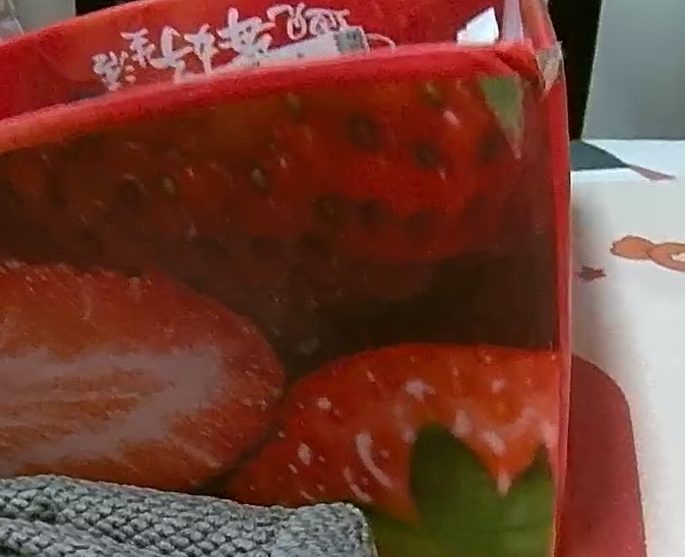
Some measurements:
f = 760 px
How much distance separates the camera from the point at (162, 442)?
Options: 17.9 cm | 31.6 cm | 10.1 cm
17.9 cm
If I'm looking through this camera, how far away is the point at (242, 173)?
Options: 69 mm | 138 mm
138 mm
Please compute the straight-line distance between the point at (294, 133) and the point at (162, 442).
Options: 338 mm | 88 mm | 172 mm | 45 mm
88 mm
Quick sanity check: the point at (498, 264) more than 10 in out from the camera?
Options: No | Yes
No
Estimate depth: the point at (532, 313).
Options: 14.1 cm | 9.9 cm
14.1 cm
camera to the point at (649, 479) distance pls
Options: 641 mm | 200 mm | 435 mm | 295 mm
200 mm
